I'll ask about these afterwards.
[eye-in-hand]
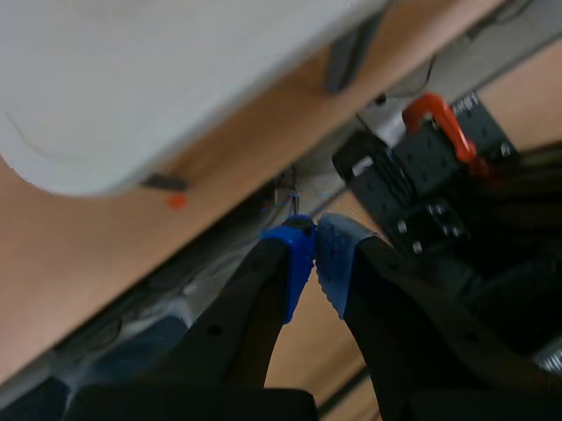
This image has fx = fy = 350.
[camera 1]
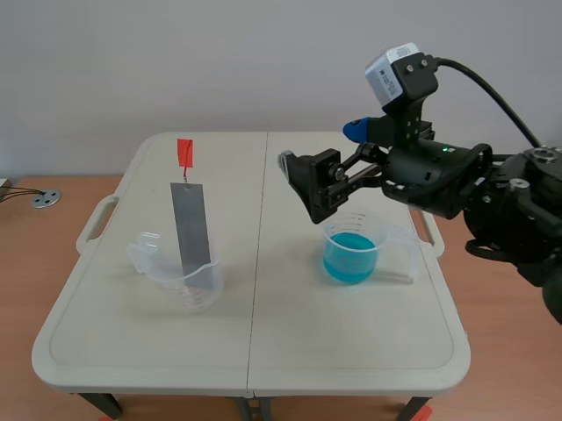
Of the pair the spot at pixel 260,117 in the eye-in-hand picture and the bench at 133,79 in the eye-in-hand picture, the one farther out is the spot at pixel 260,117 in the eye-in-hand picture.
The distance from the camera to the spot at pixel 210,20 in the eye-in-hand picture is 22.0cm.
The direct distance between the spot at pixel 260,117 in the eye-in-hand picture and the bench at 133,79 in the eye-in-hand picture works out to 23.4cm.
